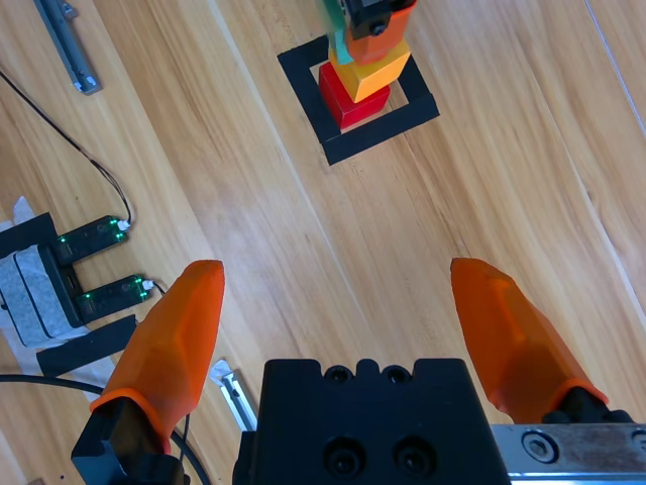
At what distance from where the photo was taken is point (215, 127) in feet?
1.08

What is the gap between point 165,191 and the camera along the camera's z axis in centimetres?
32.9

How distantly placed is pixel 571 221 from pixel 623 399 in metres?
0.16

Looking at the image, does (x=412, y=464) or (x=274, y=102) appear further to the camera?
(x=274, y=102)

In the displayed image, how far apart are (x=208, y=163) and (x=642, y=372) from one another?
41.3 centimetres

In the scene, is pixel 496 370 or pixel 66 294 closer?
pixel 496 370

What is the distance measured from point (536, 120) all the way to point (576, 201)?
7.7cm

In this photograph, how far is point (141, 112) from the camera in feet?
1.07

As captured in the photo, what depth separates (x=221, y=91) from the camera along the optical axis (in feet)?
1.08

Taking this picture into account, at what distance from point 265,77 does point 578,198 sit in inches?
11.22

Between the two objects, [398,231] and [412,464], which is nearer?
[412,464]

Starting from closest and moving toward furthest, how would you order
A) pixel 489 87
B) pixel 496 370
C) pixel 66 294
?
pixel 496 370
pixel 66 294
pixel 489 87

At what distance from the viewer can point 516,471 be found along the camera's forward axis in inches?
2.80

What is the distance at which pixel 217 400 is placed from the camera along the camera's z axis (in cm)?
33.2

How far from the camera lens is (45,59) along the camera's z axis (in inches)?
12.79

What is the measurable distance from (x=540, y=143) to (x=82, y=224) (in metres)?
0.39

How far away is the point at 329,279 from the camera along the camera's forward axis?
0.33 m

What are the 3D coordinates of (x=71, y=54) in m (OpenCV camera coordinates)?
(-0.201, -0.157, 0.312)

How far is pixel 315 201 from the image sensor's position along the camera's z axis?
33.2 cm

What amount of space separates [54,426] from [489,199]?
1.364 ft

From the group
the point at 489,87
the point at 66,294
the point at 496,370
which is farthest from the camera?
the point at 489,87

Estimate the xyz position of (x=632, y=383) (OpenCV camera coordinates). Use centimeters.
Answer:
(26.8, 11.5, 33.9)

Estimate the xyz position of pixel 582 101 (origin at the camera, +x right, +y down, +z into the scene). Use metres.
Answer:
(0.222, -0.127, 0.334)
